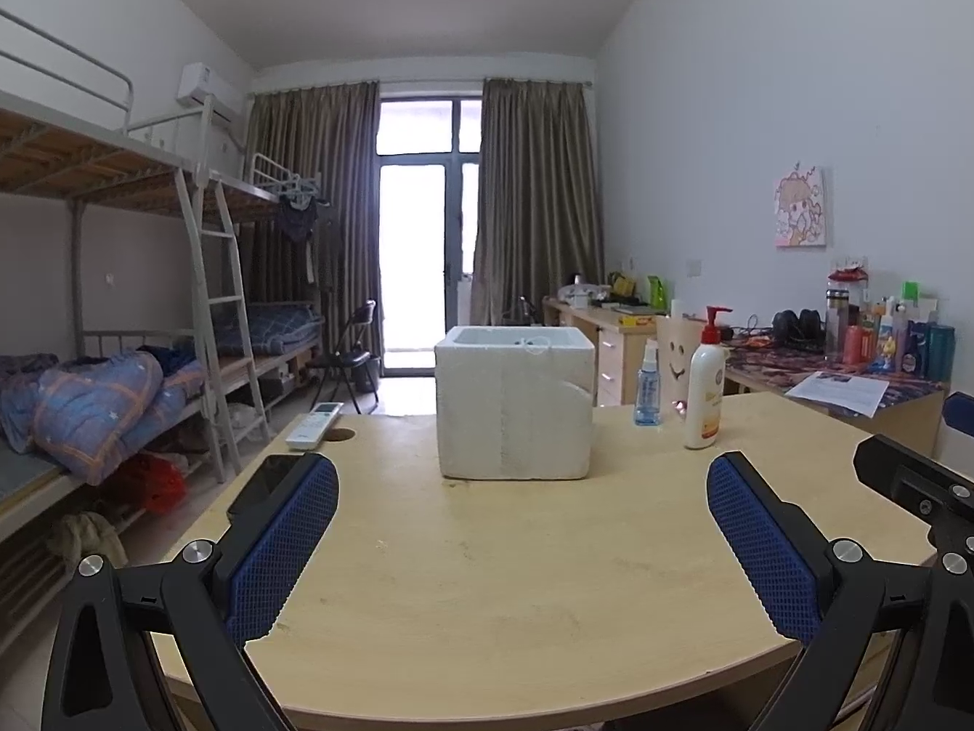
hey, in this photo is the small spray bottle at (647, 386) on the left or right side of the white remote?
right
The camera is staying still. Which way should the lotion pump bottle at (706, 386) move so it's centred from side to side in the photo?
left
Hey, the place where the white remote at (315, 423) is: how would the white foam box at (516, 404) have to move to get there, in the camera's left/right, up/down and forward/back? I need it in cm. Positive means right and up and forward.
(-30.5, -6.2, +12.4)
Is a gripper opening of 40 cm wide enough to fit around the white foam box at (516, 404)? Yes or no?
yes
